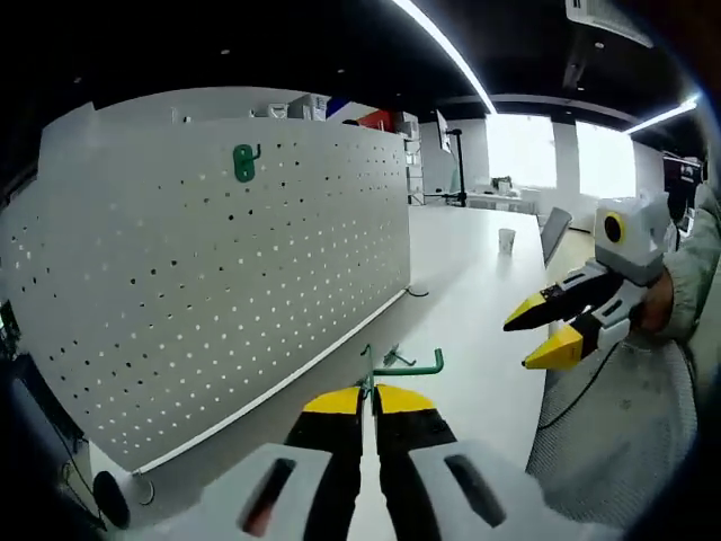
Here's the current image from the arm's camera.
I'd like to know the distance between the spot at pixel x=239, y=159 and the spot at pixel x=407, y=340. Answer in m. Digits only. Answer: 0.379
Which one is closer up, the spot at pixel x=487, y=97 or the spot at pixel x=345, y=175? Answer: spot at pixel x=345, y=175
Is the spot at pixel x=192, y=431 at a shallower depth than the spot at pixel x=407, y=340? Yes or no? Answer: Yes.
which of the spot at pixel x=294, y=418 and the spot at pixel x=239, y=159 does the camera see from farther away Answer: spot at pixel x=294, y=418
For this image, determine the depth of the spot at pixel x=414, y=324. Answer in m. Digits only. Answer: 0.453
